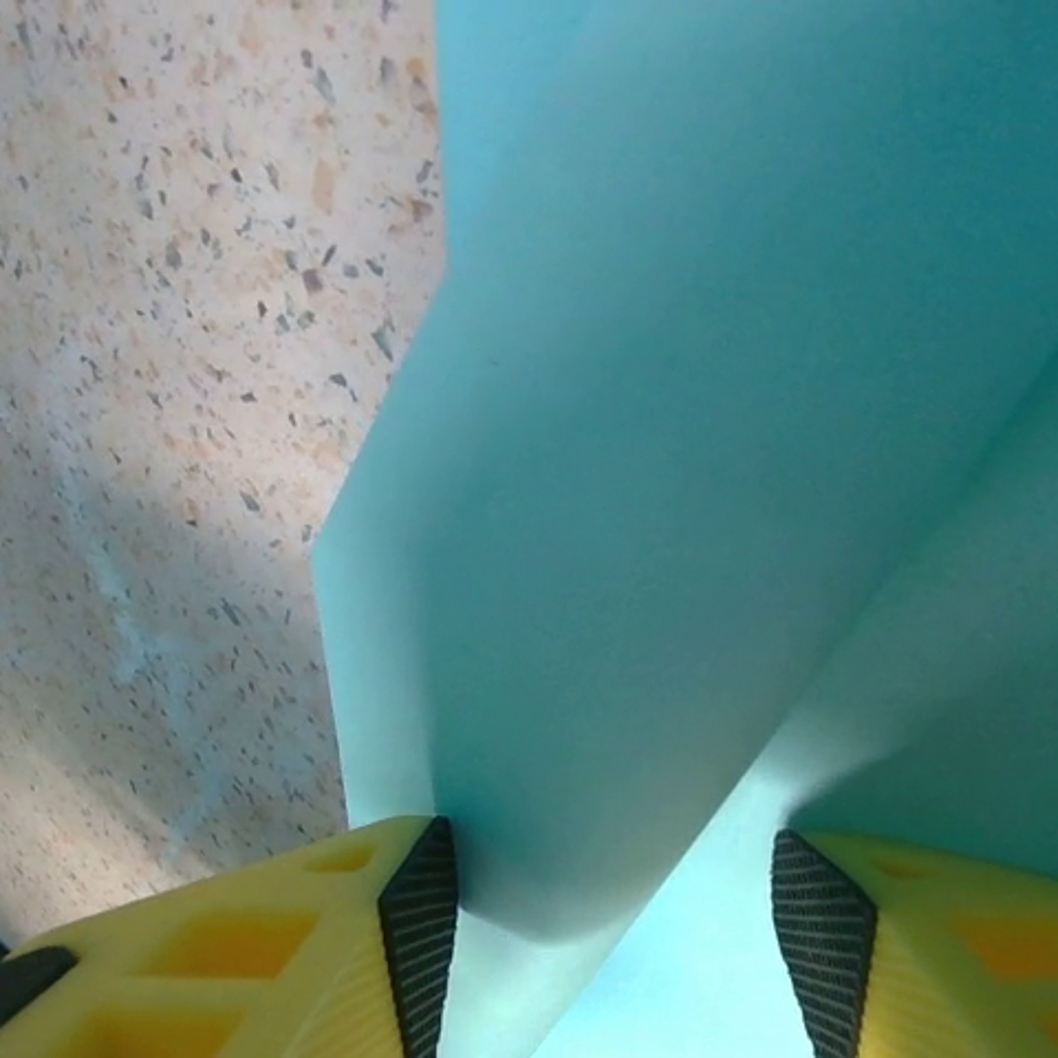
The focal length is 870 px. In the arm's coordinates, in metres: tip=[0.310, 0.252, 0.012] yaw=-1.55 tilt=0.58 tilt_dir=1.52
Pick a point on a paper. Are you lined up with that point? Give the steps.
Paper: at (787, 397)
Spot straight below the gripper: (628, 858)
Error right in the image ≈ 0.014 m
Error up in the image ≈ 0.052 m
Image right, in the arm's axes = (cos(yaw), sin(yaw)) = (cos(-1.55), sin(-1.55)) = (0.021, -1.000)
Image up, in the arm's axes = (-sin(yaw), cos(yaw)) = (1.000, 0.021)
Move = error right × image right + error up × image up = 0.014 × (0.021, -1.000) + 0.052 × (1.000, 0.021) = (0.052, -0.013) m
Goal = tip + move = (0.310, 0.252) + (0.052, -0.013) = (0.362, 0.239) m
Distance to move = √(0.052² + (-0.013)²) = 0.054 m
Lined up (within 0.02 m)? 0.054 ≥ 0.02, so no
